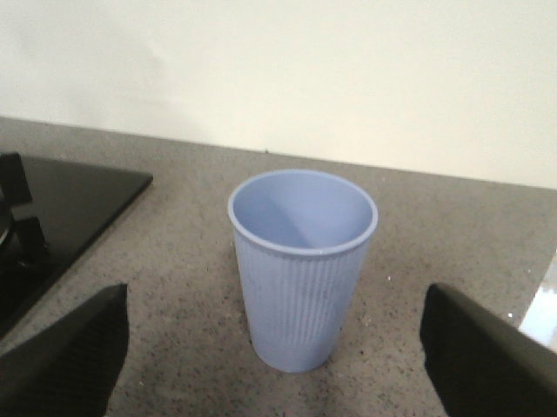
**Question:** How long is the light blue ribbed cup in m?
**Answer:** 0.118

